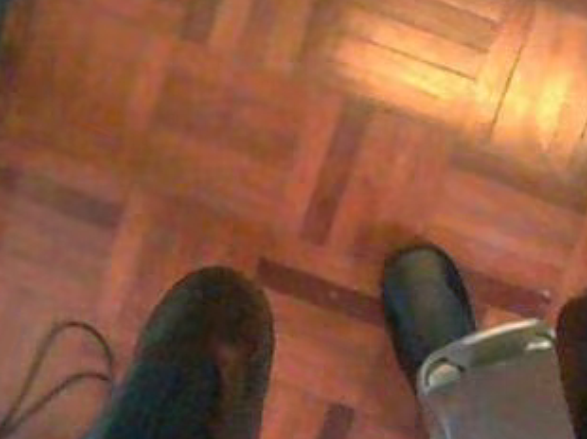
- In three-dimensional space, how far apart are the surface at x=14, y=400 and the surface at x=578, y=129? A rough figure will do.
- around 56 cm
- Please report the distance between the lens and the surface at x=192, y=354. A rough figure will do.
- around 8 cm
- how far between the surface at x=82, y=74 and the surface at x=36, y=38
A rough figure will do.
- around 5 cm
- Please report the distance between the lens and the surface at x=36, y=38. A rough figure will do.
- around 69 cm
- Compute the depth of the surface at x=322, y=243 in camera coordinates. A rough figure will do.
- around 67 cm
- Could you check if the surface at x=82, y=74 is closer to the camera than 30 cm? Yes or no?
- no
